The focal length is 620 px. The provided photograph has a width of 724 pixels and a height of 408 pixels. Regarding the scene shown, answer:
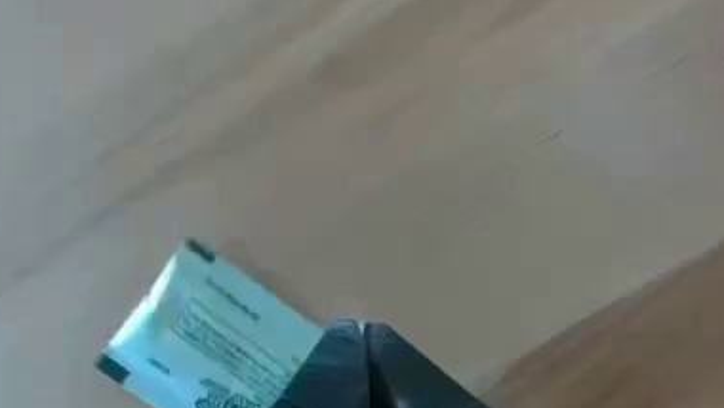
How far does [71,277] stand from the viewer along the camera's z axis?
12.2 cm

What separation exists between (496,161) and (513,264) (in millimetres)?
21

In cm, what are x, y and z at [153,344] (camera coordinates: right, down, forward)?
(-4.3, 2.9, 12.3)

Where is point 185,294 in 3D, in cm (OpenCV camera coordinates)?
(-3.6, 1.9, 12.3)

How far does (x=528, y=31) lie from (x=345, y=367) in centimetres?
7.5

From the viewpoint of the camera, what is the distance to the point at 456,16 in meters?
0.122

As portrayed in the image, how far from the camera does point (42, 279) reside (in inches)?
4.79

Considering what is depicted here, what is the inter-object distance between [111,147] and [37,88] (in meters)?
0.019

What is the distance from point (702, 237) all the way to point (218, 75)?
100mm

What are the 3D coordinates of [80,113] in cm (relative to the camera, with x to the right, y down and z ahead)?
(-5.6, -1.8, 12.0)

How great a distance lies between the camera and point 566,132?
4.90 inches

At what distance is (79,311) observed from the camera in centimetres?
12.2

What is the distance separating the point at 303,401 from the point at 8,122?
89 mm

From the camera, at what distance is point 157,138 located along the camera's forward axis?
0.398 ft

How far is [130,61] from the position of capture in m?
0.120

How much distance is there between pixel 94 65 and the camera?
120mm

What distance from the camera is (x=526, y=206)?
0.125m

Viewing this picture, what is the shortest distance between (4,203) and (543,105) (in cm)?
11.0
